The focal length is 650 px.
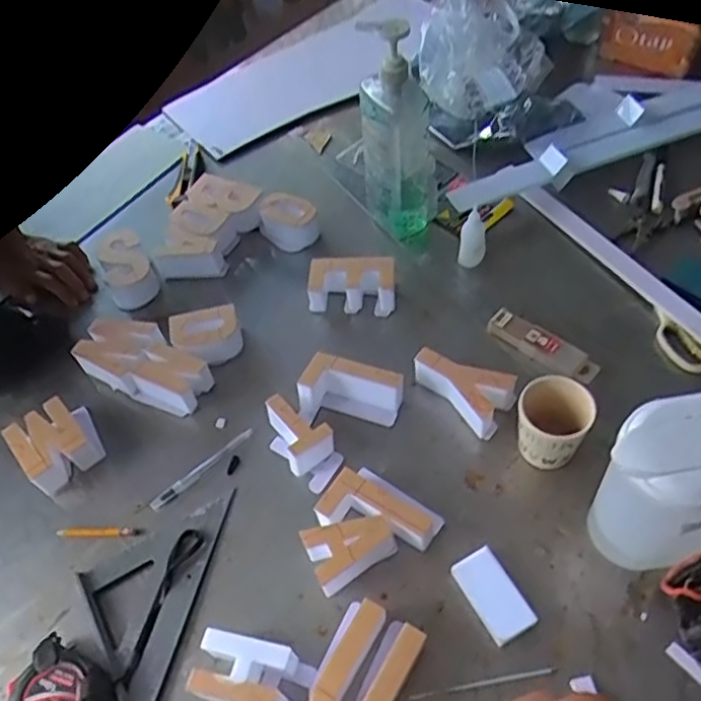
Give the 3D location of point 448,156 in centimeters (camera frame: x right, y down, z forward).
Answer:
(16.7, -32.8, 111.1)

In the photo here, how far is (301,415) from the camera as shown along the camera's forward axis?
2.550ft

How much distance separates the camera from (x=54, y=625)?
2.188ft

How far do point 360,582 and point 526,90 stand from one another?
908 millimetres

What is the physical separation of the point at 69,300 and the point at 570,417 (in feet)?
2.310

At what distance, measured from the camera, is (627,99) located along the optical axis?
3.855 ft

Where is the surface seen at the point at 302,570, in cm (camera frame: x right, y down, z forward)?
(-5.0, 22.9, 67.7)

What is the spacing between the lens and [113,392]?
853 millimetres

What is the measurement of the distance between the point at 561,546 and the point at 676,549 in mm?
120

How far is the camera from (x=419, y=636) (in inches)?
22.92

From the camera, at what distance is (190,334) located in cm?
83.5

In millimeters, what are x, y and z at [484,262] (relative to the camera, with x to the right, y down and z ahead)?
(189, -124, 921)

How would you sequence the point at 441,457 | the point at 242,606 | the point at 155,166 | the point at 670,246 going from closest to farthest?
the point at 242,606 < the point at 441,457 < the point at 670,246 < the point at 155,166

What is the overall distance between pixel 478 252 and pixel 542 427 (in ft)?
1.095

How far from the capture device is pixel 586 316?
828 millimetres

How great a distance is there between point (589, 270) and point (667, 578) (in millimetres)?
442

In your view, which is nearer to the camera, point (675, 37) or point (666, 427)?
point (666, 427)

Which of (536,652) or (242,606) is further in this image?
(242,606)

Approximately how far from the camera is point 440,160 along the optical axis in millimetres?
1101

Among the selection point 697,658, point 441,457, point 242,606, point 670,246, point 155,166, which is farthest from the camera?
point 155,166

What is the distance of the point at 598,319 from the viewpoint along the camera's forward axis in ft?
2.715

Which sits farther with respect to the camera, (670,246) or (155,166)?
(155,166)

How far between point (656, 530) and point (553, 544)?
0.135 metres
